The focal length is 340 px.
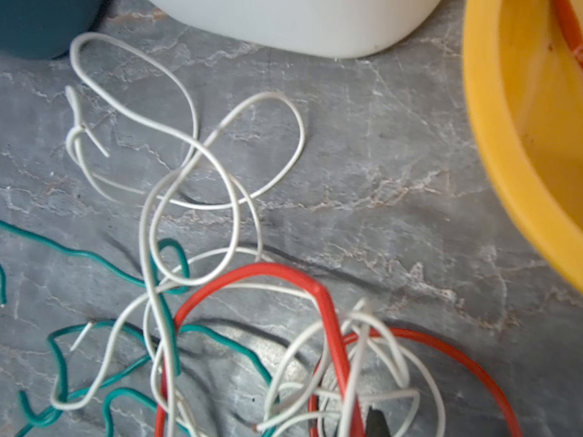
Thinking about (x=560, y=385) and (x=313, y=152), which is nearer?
(x=560, y=385)

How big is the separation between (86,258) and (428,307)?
16.7 cm

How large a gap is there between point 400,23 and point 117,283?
163mm

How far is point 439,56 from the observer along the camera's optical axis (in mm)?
119

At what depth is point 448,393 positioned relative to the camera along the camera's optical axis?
10.3 centimetres

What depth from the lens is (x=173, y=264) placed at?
164mm

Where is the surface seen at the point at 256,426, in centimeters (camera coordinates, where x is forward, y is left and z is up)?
(12.9, 1.2, -7.4)

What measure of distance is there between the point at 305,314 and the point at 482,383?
6.7 cm

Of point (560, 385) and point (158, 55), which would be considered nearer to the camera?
point (560, 385)

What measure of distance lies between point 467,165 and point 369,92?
0.047m

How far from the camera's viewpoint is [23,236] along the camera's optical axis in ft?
0.698

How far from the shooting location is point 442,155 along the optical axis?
0.114 meters

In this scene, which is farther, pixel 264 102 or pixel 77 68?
pixel 77 68

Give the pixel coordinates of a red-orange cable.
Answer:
(330, 324)

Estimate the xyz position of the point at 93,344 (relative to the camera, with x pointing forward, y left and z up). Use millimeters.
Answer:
(181, 92, -57)

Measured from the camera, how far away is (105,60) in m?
0.200

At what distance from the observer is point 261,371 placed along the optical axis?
13.6cm

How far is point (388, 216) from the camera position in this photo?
121 millimetres
